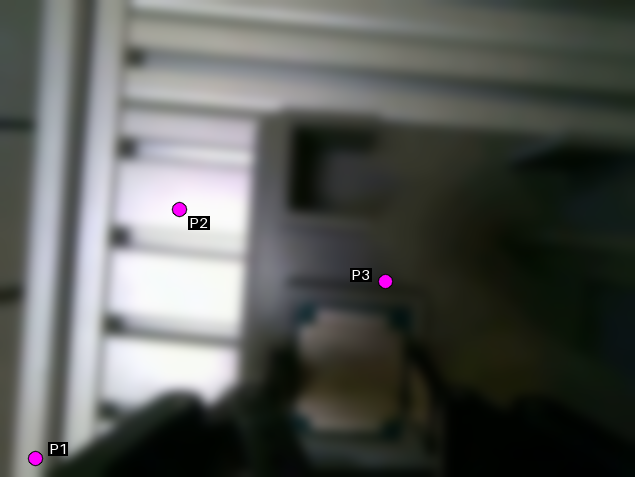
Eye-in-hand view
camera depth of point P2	173 mm
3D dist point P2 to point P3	95 mm
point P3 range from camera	167 mm
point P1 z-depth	175 mm
